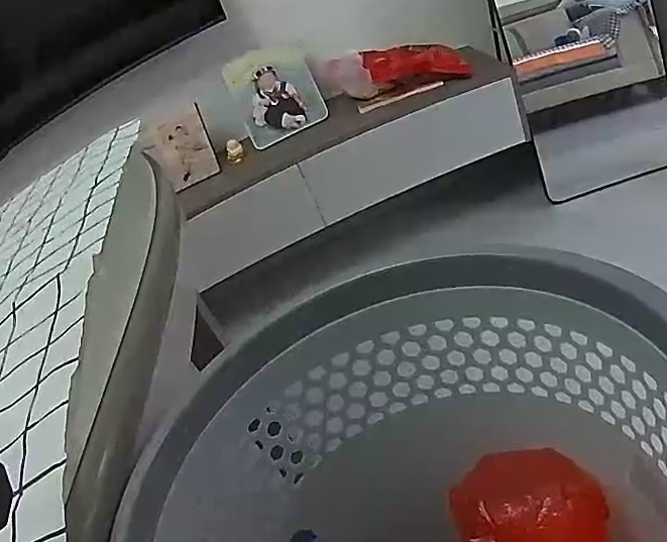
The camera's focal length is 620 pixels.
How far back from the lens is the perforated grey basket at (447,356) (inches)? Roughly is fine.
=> 13 inches
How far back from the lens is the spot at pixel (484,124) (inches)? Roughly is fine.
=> 56 inches
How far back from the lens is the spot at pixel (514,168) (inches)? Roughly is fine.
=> 69 inches
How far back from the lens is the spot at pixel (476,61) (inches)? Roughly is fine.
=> 58 inches
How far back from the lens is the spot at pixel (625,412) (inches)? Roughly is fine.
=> 10 inches
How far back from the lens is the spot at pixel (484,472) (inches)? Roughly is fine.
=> 13 inches
